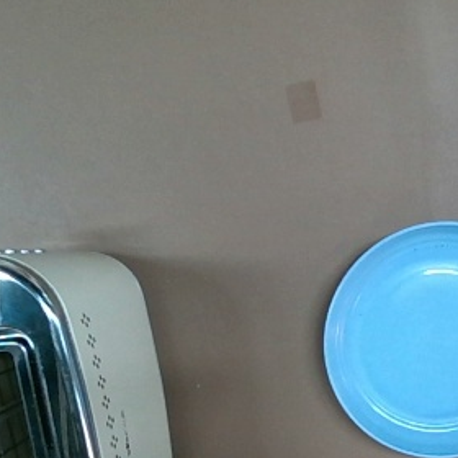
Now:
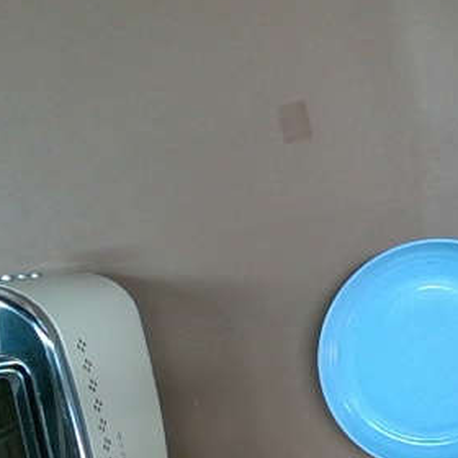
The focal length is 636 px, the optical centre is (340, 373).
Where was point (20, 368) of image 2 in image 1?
[23, 341]
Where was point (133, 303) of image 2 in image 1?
[137, 282]
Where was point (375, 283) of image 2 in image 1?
[382, 266]
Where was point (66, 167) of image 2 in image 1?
[70, 144]
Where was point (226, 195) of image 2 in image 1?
[233, 174]
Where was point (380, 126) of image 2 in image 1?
[390, 106]
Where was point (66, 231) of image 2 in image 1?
[69, 209]
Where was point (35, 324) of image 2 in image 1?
[39, 296]
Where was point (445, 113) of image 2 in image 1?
[456, 94]
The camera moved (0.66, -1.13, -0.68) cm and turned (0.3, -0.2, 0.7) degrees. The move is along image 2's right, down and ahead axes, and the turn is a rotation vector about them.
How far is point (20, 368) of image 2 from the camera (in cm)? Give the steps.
Same point in image 1: (23, 341)
Lens distortion: small
With the camera's turn undone = (23, 341) rotated by (-0.3, 0.2, -0.7) degrees = (25, 348)
Disparity in y = 348 - 368 = -20 px
Pixels from centre = 348 - 373 = -25 px
Depth = (focal length * move down - pixels from centre * move ahead) / disparity = (636 * (-1.13) - (-25) * (-0.68)) / (-20) = (-718.68 - 17) / (-20) = -735.68 / (-20) = 36.8 cm
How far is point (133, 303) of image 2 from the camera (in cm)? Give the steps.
Same point in image 1: (137, 282)
Lens distortion: small
With the camera's turn undone = (137, 282) rotated by (-0.3, 0.2, -0.7) degrees = (139, 288)
Disparity in y = 288 - 303 = -15 px
Pixels from centre = 288 - 373 = -85 px
Depth = (focal length * move down - pixels from centre * move ahead) / disparity = (636 * (-1.13) - (-85) * (-0.68)) / (-15) = (-718.68 - 57.8) / (-15) = -776.48 / (-15) = 51.8 cm
